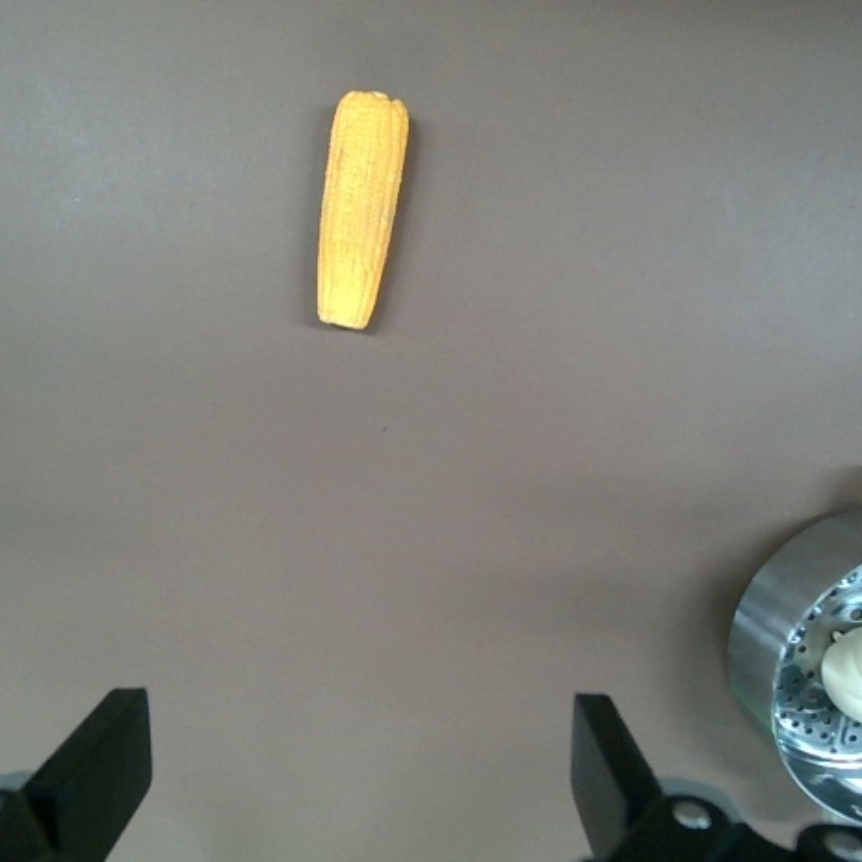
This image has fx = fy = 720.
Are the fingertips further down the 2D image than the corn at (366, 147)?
Yes.
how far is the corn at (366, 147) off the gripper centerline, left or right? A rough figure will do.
Left 2 cm.
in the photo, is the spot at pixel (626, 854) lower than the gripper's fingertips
Yes.
